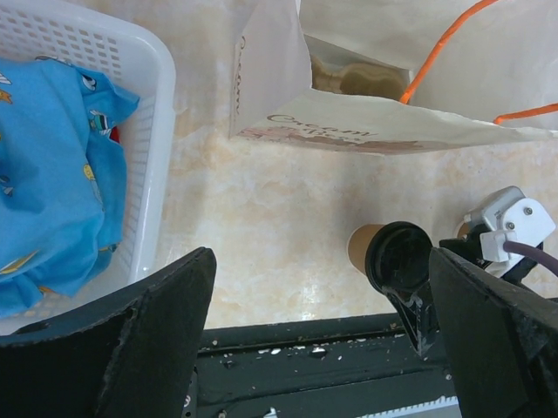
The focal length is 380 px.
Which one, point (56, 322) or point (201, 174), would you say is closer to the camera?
point (56, 322)

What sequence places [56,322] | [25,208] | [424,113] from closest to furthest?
[56,322]
[424,113]
[25,208]

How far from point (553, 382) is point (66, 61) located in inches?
16.95

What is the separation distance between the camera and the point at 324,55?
438 mm

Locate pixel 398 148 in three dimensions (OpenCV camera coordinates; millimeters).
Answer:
(120, -61, 369)

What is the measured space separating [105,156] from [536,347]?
1.295 ft

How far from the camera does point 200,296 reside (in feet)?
0.449

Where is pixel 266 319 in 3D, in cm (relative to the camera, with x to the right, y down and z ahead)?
(-1.5, 14.1, 48.8)

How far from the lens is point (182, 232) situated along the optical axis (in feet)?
1.477

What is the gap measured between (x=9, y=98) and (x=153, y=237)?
6.21 inches

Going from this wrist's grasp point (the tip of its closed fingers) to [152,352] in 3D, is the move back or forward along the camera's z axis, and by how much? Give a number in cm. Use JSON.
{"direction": "back", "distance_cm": 4.9}

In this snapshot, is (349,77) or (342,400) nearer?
(349,77)

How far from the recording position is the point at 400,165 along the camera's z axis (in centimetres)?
52.0

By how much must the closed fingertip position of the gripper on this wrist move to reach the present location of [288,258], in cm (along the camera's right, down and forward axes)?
(-0.4, 4.4, 33.9)

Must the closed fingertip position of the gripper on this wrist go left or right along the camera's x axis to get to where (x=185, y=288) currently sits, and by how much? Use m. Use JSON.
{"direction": "left", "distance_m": 0.046}

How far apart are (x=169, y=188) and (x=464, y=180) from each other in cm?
42.2

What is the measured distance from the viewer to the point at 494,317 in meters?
0.088

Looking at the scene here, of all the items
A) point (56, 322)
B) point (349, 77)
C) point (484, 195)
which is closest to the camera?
point (56, 322)

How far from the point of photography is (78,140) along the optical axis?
0.351m

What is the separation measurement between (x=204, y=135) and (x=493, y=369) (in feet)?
1.326

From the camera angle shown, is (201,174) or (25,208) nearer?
(25,208)

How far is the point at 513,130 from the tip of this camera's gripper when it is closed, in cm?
17.6

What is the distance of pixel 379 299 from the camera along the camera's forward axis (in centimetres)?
53.0

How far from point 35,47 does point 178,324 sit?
1.159 ft

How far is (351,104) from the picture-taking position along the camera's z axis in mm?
206

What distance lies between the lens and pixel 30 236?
30.9 cm

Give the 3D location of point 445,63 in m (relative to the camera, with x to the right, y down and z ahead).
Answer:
(0.172, -0.152, 0.373)
